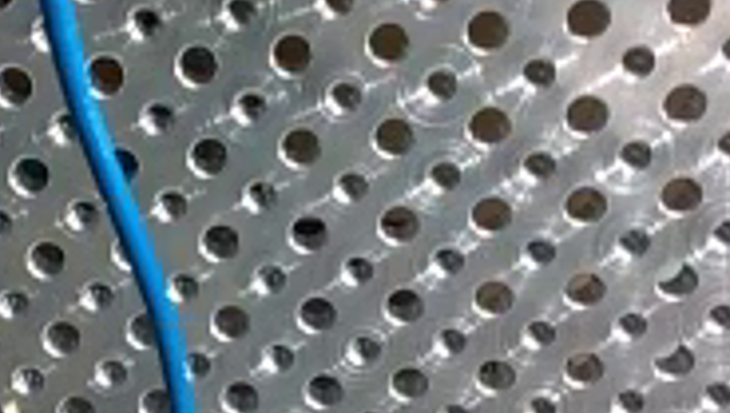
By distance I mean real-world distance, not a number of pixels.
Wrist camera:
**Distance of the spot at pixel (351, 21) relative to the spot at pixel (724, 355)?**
approx. 116 mm

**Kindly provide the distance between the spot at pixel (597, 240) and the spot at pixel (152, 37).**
approx. 107 mm

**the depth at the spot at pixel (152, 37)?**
approx. 251 mm

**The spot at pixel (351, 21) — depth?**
approx. 253 mm

